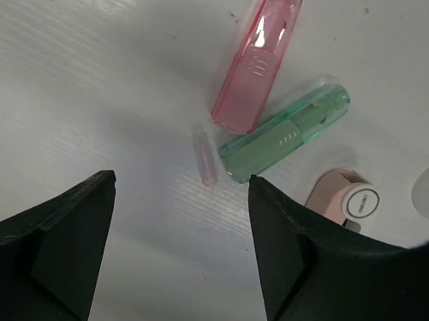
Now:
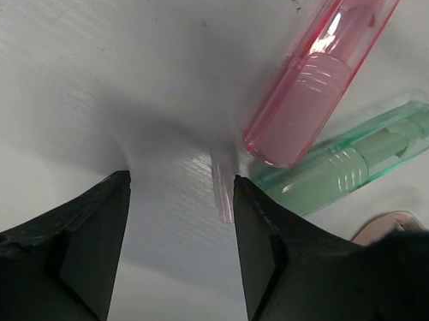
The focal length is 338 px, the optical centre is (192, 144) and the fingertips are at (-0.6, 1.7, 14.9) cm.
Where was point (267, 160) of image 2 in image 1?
[230, 129]
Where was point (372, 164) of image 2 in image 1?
[304, 130]
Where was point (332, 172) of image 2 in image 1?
[277, 138]
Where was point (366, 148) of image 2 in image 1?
[299, 119]
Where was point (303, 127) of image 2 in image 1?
[253, 101]
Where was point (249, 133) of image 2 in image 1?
[215, 110]
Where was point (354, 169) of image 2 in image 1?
[292, 135]
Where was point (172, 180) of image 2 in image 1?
[160, 159]
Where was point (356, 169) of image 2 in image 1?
[293, 134]
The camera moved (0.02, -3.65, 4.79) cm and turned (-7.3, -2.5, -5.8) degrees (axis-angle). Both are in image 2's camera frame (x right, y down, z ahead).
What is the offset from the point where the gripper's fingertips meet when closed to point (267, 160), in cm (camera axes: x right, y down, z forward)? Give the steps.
Same point in image 1: (230, 129)
Lens distortion: small
With the camera's turn undone = (230, 129) rotated by (7.3, 2.5, 5.8) degrees = (249, 90)
Disparity in y = 90 − 160 = -70 px
Pixels from centre = 90 − 144 = -54 px
Depth = (focal length × move down − pixels from centre × move ahead) ÷ disparity = (338 × (-3.65) − (-54) × 4.79) ÷ (-70) = (-1233.7 − (-258.66)) ÷ (-70) = -975.04 ÷ (-70) = 13.9 cm
Right of the camera = (x − centre x) × depth ÷ focal length = (267 − 192) × 13.9 ÷ 338 = 3.1 cm
Down from the camera = (y − centre y) × depth ÷ focal length = (160 − 144) × 13.9 ÷ 338 = 0.7 cm
Offset = (right, down, depth) − fingertips = (3.1, 0.7, 13.9) − (-0.6, 1.7, 14.9) = (3.7, -1.0, -1.0) cm
Between the fingers? maybe
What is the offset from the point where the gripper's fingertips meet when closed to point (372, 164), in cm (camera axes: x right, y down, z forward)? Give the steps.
Same point in image 1: (304, 130)
Lens distortion: small
With the camera's turn undone = (304, 130) rotated by (7.3, 2.5, 5.8) degrees = (325, 98)
Disparity in y = 98 − 164 = -66 px
Pixels from centre = 98 − 144 = -46 px
Depth = (focal length × move down − pixels from centre × move ahead) ÷ disparity = (338 × (-3.65) − (-46) × 4.79) ÷ (-66) = (-1233.7 − (-220.34)) ÷ (-66) = -1013.36 ÷ (-66) = 15.4 cm
Right of the camera ≈ 8.4 cm
Down from the camera ≈ 0.9 cm
Offset = (right, down, depth) − fingertips = (8.4, 0.9, 15.4) − (-0.6, 1.7, 14.9) = (9.0, -0.8, 0.5) cm
Between the fingers? no
